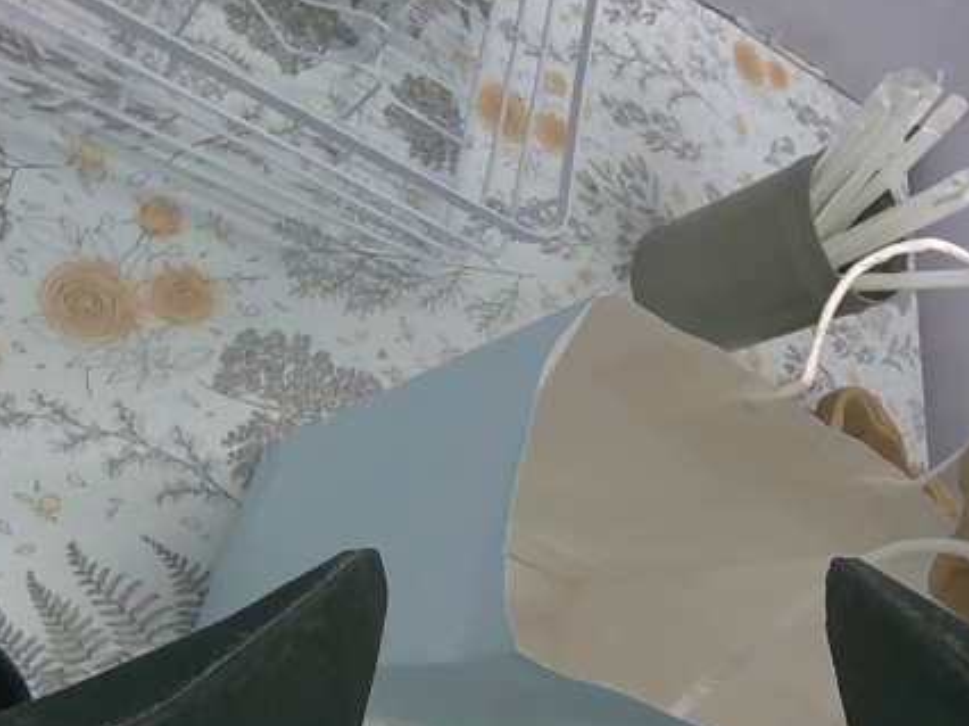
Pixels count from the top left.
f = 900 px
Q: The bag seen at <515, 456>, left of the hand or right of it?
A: I'd say left.
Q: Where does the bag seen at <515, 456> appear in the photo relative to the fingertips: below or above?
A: In the photo, the bag seen at <515, 456> is above the fingertips.
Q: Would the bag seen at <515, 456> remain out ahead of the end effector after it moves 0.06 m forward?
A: Yes.
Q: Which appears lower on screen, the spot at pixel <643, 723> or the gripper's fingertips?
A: In the picture, the spot at pixel <643, 723> appears lower than the gripper's fingertips.
